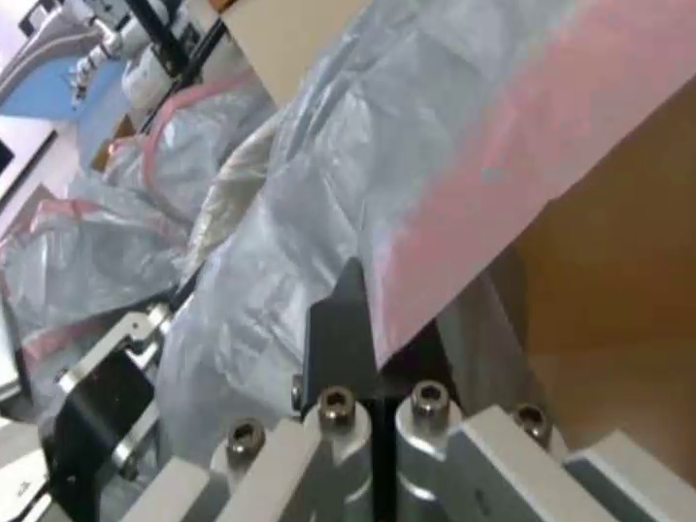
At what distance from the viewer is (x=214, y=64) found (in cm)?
243.2

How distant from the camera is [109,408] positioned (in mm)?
195

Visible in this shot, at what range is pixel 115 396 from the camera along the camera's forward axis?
198 millimetres

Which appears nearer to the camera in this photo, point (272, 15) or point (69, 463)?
point (69, 463)

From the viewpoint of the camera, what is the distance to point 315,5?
459mm

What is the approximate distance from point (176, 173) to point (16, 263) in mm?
290

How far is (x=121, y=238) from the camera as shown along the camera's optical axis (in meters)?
0.74

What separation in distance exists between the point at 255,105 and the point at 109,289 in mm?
306

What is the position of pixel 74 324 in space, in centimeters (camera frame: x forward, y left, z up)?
(70.2, 41.5, -7.2)

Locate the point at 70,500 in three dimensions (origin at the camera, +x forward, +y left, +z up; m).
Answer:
(0.197, 0.118, -0.076)

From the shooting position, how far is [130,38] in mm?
2378

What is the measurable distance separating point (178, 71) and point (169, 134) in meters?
1.74

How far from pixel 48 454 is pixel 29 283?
62.3 cm

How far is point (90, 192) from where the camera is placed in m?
0.78

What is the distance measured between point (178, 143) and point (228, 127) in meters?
0.07

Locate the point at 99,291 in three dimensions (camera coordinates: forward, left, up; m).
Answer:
(0.704, 0.377, -0.035)

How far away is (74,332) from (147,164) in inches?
8.90

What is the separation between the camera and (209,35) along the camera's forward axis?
2.38 m

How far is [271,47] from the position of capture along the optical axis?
507 mm
